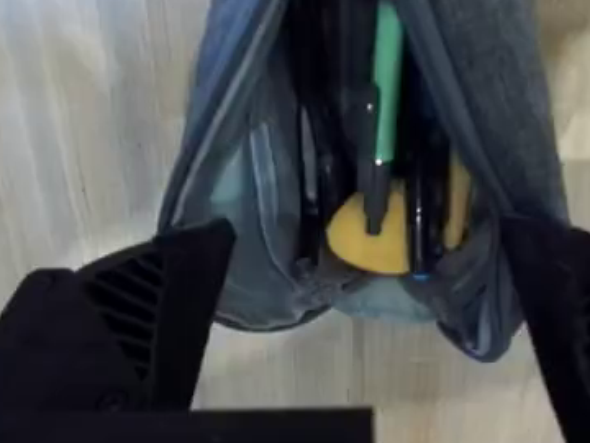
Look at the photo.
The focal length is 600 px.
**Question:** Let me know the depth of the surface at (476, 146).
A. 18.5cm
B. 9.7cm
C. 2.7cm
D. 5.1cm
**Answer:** A. 18.5cm

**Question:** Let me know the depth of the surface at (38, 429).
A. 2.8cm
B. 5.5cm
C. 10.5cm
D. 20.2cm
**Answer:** C. 10.5cm

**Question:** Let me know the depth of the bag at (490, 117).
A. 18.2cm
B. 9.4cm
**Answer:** A. 18.2cm

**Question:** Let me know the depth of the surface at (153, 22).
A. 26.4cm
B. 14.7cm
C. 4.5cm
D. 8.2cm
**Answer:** A. 26.4cm

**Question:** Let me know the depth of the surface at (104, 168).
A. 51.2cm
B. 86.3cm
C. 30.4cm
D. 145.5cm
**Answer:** C. 30.4cm

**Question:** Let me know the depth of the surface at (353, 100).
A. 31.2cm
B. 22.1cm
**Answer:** B. 22.1cm

